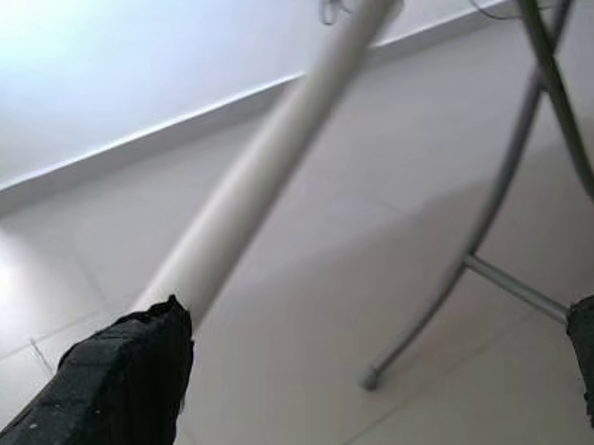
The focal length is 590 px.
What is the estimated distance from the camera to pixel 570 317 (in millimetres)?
101

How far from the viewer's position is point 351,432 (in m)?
0.77

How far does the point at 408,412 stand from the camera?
77.6 cm

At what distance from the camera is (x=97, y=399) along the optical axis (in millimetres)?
70

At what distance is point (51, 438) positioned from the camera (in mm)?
64

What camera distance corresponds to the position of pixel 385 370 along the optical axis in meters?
0.83

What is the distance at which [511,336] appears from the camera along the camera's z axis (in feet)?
2.70

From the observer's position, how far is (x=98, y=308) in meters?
1.12

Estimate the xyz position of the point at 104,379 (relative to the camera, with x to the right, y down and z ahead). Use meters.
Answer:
(-0.024, 0.020, 0.073)

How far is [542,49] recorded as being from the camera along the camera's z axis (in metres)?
0.62

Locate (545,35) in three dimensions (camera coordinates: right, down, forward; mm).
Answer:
(258, -194, 602)

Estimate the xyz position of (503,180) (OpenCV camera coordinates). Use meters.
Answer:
(0.276, -0.055, 0.770)
